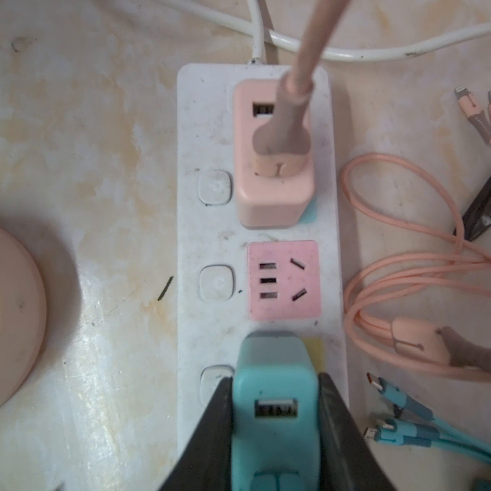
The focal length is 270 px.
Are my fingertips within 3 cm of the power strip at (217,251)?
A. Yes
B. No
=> B.
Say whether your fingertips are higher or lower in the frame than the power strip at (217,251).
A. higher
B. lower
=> B.
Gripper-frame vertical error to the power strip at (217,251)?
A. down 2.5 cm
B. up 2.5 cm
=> B.
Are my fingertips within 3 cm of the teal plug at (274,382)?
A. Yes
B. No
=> A.
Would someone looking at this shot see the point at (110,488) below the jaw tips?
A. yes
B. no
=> A.
